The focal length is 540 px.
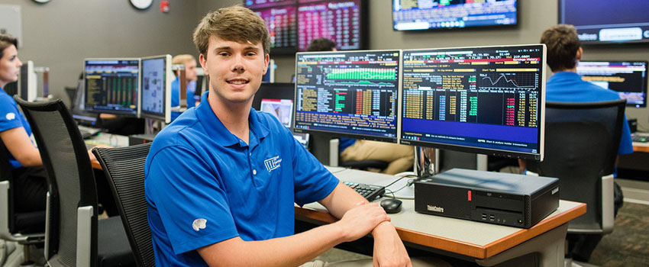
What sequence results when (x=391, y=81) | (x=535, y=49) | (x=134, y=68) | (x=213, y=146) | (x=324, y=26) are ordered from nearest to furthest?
(x=213, y=146)
(x=535, y=49)
(x=391, y=81)
(x=134, y=68)
(x=324, y=26)

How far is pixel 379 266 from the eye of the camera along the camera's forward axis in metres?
1.37

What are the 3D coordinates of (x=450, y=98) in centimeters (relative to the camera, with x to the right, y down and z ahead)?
(43, -12, 185)

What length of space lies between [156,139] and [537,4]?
12.6 ft

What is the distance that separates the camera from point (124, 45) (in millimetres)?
6418

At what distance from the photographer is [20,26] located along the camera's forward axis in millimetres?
5586

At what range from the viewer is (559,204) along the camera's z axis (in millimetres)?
1712

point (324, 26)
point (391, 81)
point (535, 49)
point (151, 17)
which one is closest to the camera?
point (535, 49)

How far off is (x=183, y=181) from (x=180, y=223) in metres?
0.09

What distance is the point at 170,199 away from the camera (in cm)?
120

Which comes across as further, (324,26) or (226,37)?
(324,26)

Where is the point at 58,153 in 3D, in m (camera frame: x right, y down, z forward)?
(-0.95, 0.07, 1.93)

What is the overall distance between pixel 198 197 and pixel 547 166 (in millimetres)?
1571

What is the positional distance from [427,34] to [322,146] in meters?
2.65

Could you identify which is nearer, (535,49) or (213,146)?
(213,146)

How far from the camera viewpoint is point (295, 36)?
19.0 feet

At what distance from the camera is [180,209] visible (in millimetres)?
1193

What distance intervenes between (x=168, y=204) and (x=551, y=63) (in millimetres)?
2094

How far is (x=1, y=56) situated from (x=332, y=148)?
185cm

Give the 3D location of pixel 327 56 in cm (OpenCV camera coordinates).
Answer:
(1, -32, 227)

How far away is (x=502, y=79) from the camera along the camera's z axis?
5.64 ft

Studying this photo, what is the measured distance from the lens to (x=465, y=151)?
182 centimetres

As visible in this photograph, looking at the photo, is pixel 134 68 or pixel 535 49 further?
pixel 134 68
